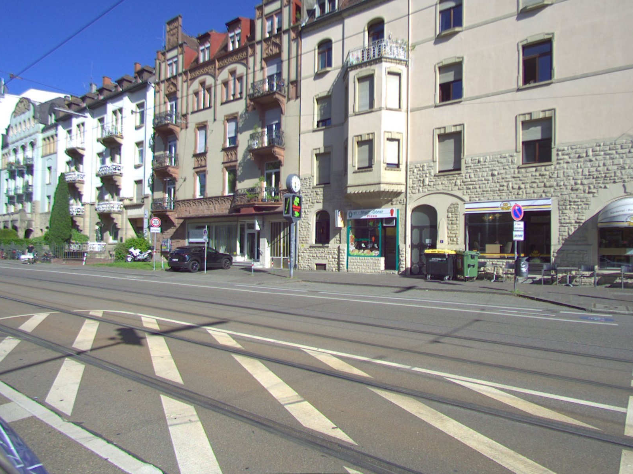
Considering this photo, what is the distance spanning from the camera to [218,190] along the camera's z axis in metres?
29.5

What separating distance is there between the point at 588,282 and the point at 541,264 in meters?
1.80

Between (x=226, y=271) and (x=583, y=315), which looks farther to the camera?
(x=226, y=271)

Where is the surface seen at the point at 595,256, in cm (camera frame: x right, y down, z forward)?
(1126, 77, 1593)

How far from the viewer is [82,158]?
42418 millimetres

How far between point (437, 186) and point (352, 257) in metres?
5.95

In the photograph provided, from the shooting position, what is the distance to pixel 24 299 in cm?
1092

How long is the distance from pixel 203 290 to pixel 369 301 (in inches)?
257

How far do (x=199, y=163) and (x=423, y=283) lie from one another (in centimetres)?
2103

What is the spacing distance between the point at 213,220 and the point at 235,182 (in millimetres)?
3462

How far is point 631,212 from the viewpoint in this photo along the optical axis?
14.5 m

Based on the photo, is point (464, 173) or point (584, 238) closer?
point (584, 238)

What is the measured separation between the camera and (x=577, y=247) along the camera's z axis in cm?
1625

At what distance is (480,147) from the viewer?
61.3 ft

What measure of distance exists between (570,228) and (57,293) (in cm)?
1935

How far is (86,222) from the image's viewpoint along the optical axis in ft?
136

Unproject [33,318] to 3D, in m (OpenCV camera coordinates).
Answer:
(-5.69, 1.60, 7.93)

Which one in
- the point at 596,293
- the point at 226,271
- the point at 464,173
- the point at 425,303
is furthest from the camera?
the point at 226,271

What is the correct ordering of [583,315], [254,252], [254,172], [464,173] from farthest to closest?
[254,252] → [254,172] → [464,173] → [583,315]

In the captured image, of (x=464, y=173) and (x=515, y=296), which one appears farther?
(x=464, y=173)

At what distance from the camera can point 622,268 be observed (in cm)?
1560

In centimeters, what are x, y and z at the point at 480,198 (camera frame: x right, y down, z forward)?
(774, -174, 1856)

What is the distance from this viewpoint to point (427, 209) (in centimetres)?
2024
